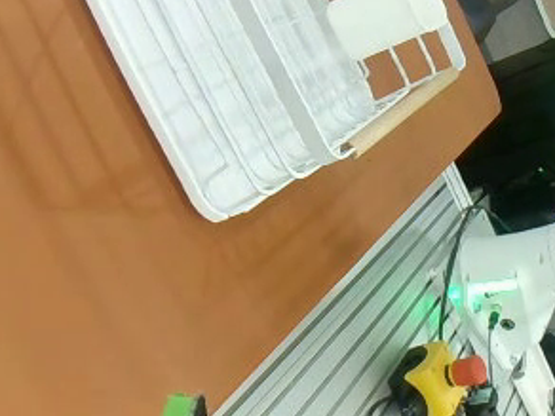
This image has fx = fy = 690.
How far does the camera sit from pixel (x=396, y=211)?
Around 30.1 inches.
How far does the camera sit from pixel (x=147, y=76)?
Around 21.2 inches.
How far does the camera sit from pixel (x=88, y=90)?
Around 19.3 inches.
How far does the camera sit from pixel (x=392, y=308)?
Around 34.0 inches.
How far does the camera sit from pixel (x=219, y=282)?
Around 21.2 inches.
How far does the camera sit from pixel (x=23, y=14)?
Around 18.2 inches.
